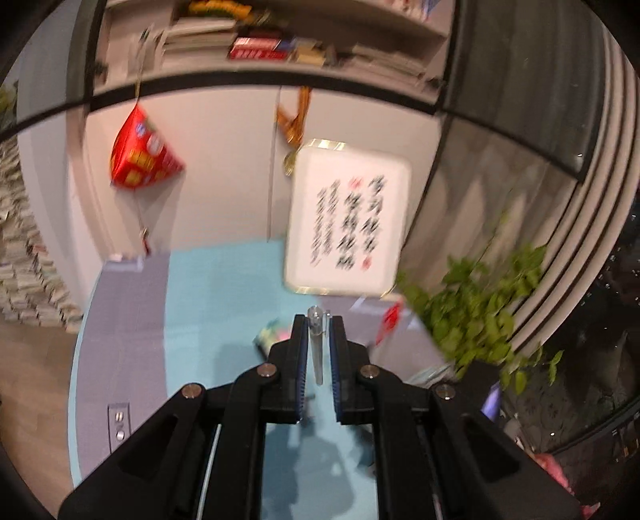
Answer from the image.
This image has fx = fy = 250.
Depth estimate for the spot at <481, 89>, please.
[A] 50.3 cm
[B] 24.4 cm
[A] 50.3 cm
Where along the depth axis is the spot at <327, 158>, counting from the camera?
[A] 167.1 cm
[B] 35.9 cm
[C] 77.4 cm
[B] 35.9 cm
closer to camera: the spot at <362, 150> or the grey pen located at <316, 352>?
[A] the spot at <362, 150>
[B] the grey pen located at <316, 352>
[B] the grey pen located at <316, 352>
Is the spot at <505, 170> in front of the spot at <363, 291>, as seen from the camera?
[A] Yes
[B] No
[B] No
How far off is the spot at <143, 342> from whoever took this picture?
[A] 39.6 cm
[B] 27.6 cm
[B] 27.6 cm
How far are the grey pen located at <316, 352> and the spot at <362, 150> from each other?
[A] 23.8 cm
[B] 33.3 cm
[B] 33.3 cm
